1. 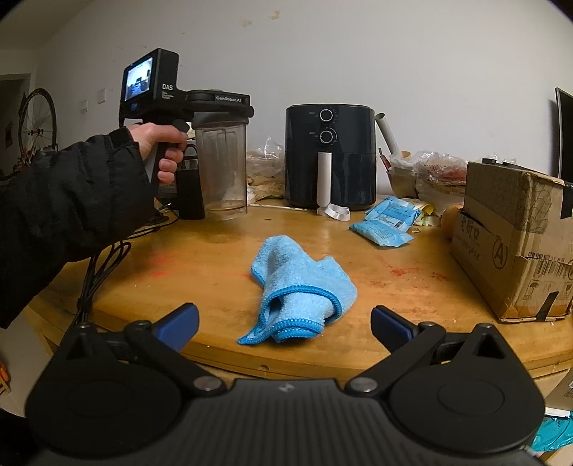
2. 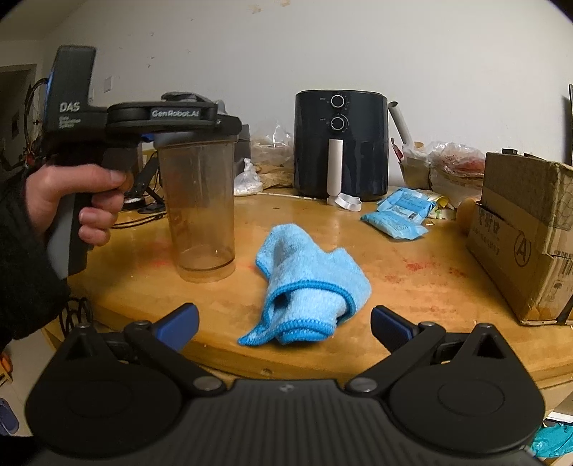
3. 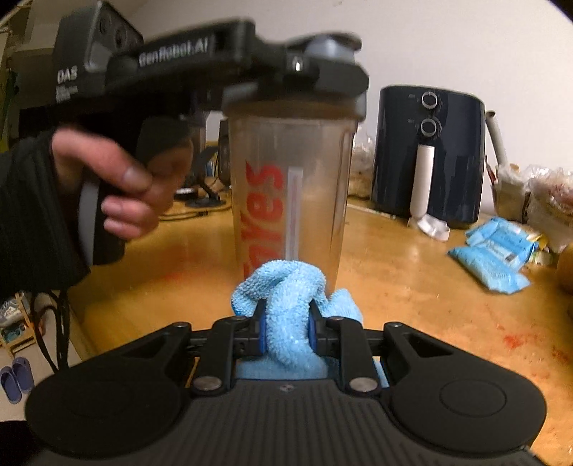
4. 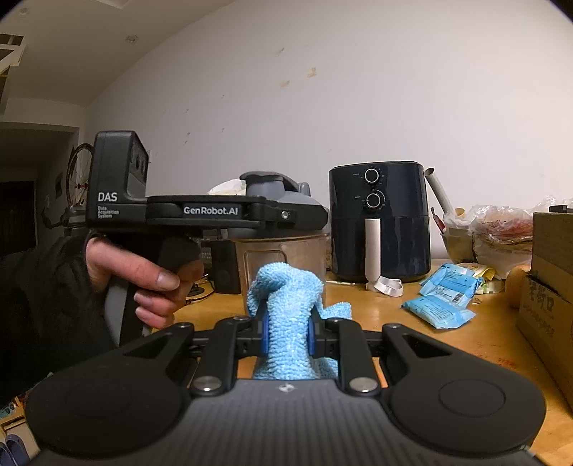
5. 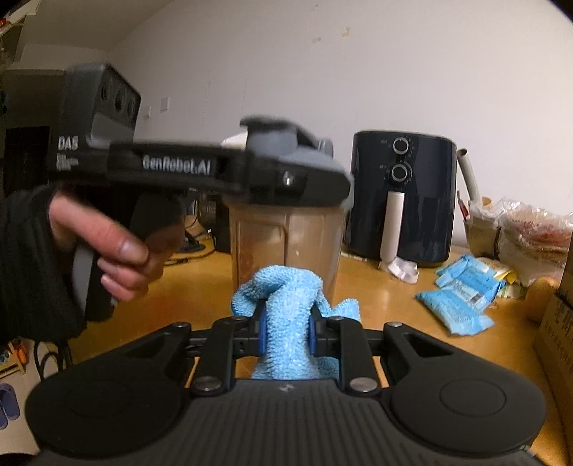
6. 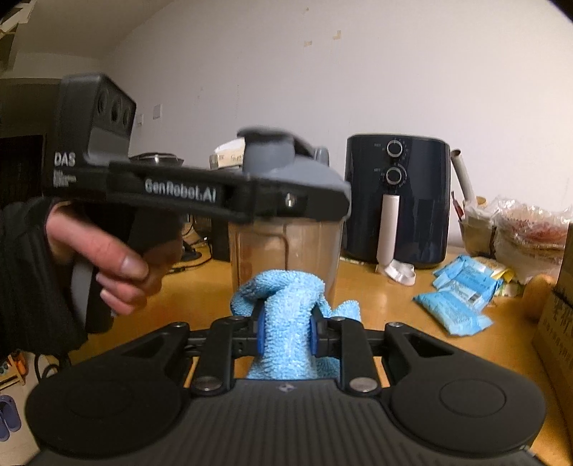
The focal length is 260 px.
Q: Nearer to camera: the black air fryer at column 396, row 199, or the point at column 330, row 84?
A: The black air fryer at column 396, row 199
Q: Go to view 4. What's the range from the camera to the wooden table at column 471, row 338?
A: 28.1 centimetres
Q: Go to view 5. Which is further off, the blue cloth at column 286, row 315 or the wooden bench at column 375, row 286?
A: The wooden bench
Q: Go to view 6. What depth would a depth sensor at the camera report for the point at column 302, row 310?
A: 11.2 centimetres
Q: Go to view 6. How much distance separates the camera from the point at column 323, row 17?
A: 87.4 centimetres
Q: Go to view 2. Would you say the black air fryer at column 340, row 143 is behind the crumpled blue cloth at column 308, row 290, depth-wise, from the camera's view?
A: Yes
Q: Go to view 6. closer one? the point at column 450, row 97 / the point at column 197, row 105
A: The point at column 450, row 97
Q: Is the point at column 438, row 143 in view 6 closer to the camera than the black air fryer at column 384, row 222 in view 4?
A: Yes
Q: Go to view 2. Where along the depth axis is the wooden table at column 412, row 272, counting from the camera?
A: 31.9 centimetres
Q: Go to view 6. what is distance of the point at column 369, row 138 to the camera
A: 53.0 centimetres
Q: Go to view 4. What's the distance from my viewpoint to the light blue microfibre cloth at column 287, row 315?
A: 10.8 centimetres
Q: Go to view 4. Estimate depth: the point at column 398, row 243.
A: 58.0 centimetres
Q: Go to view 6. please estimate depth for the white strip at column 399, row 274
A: 47.6 centimetres
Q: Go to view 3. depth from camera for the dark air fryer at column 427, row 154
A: 41.3 centimetres
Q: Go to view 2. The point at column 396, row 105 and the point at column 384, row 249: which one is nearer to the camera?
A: The point at column 384, row 249
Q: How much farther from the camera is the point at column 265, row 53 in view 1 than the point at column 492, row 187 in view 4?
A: 19.0 centimetres
